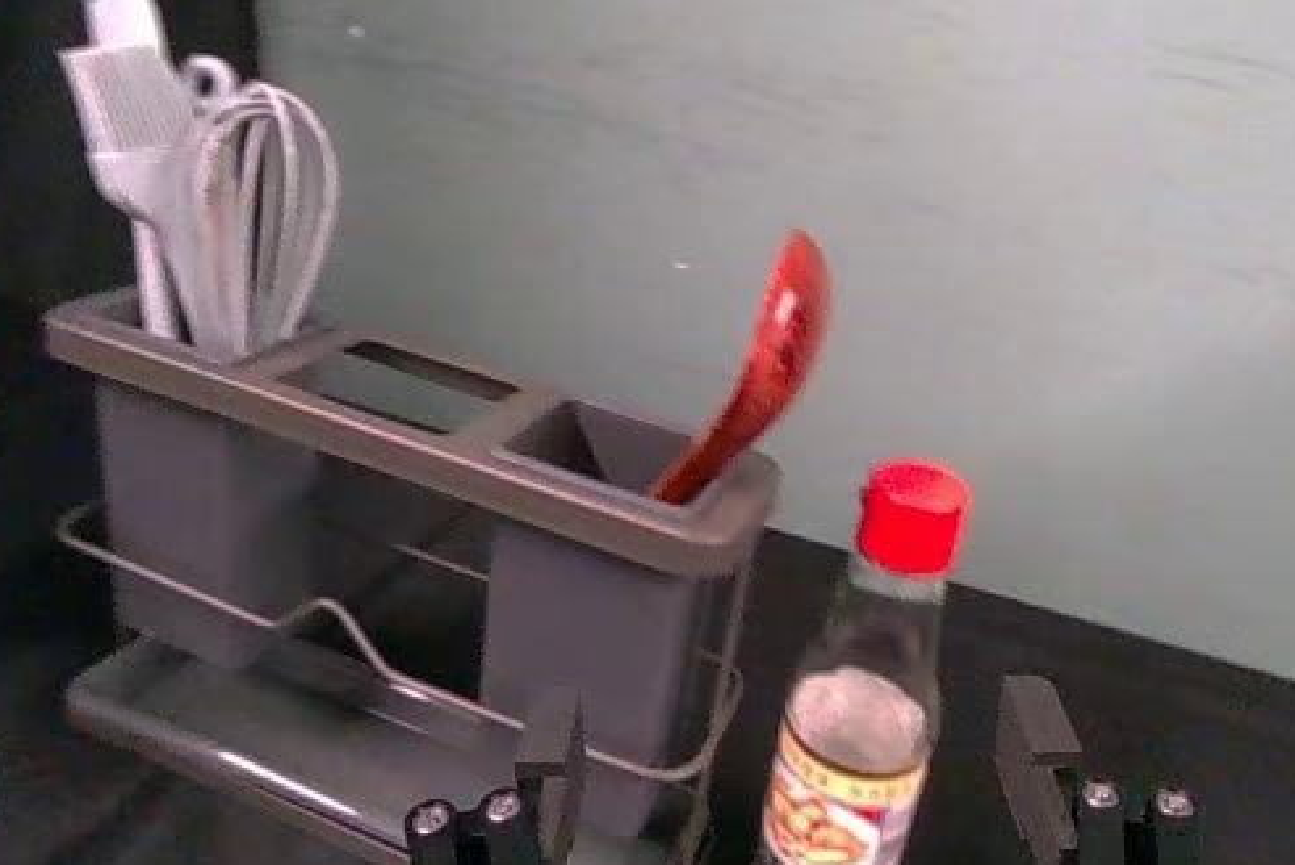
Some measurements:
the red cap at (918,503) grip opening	3 cm.
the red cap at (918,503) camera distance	28 cm.
